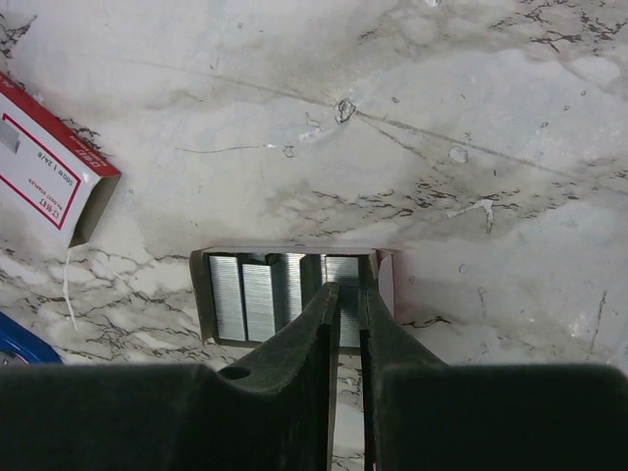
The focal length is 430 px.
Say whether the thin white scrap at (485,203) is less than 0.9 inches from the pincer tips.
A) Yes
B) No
B) No
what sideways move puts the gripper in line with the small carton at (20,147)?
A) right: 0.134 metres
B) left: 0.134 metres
B) left: 0.134 metres
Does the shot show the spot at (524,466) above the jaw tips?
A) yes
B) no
B) no
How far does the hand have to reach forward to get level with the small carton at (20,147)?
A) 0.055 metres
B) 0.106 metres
A) 0.055 metres
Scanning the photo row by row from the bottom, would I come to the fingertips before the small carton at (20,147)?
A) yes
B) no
A) yes
